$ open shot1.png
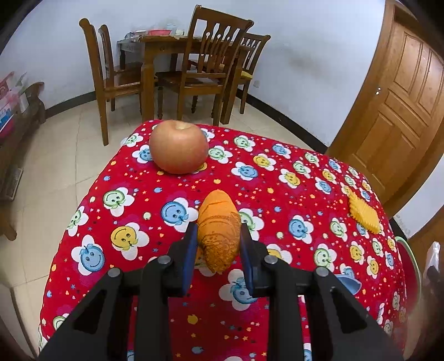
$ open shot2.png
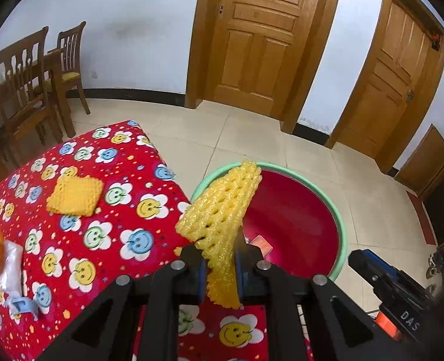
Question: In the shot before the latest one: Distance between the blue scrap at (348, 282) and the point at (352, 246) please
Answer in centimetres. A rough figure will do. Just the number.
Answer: 7

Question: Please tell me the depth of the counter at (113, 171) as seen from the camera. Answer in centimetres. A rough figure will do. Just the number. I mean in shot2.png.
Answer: 22

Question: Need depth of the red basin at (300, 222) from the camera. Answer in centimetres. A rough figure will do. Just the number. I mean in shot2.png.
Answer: 33

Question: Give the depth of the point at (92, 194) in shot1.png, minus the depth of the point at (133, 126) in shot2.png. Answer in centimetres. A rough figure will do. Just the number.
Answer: -14

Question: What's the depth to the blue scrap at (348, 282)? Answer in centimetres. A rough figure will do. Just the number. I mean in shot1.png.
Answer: 13

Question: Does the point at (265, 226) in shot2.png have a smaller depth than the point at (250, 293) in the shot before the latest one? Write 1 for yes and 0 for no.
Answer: 0

